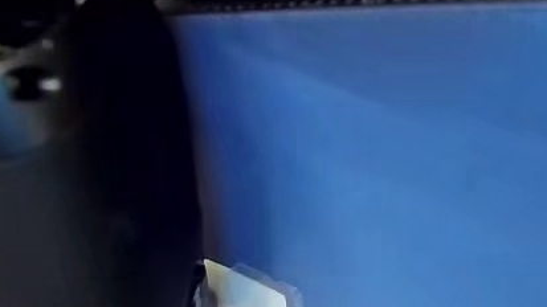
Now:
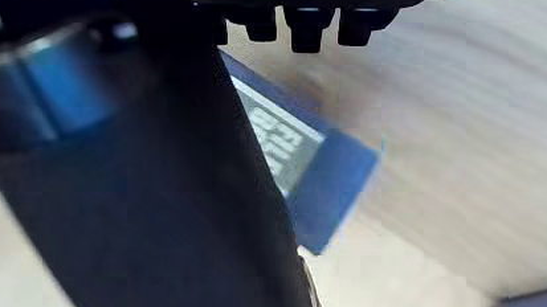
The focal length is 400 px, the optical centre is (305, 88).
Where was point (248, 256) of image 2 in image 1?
on the gripper
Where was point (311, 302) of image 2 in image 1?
on the gripper
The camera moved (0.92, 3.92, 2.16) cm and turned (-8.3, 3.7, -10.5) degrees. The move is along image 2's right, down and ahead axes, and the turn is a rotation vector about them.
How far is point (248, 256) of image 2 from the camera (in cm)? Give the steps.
Same point in image 1: it moves with the camera, so can't triangulate
Depth by eye ≈ 6.2 cm
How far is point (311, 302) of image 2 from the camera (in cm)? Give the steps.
Same point in image 1: it moves with the camera, so can't triangulate
Depth by eye ≈ 8.1 cm
